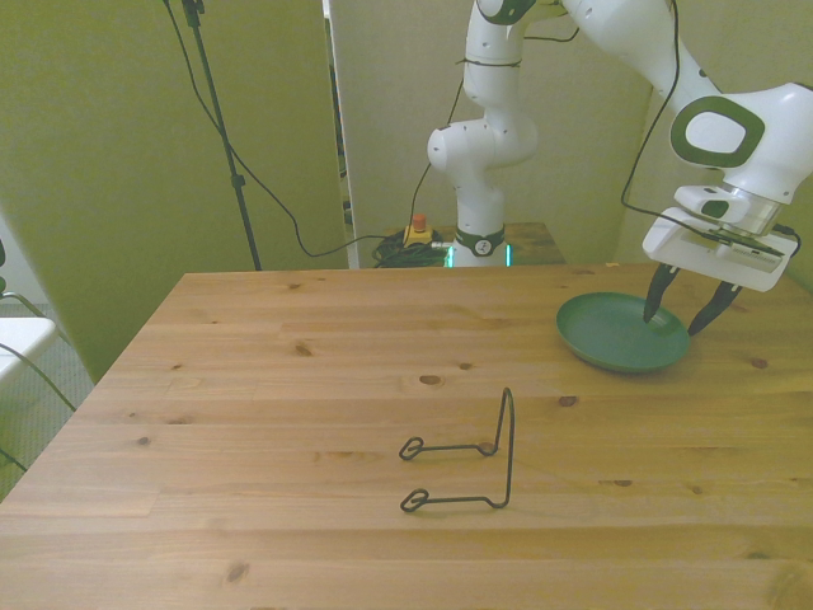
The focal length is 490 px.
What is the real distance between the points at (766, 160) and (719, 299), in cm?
20.7
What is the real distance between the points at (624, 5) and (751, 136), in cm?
24.8
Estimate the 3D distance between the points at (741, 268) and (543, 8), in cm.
51.4
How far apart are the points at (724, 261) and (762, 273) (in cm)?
6.1
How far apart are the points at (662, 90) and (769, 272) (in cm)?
31.9
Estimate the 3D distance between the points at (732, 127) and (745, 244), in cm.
16.4
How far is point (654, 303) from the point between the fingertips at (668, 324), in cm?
5.7
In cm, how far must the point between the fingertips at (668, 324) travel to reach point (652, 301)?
6.1
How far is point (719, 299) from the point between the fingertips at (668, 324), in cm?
7.7
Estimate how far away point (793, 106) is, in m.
0.592
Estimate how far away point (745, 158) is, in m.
0.625
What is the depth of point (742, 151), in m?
0.621
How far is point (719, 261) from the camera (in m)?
0.691
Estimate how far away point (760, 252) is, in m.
0.686
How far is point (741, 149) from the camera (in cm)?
62.1
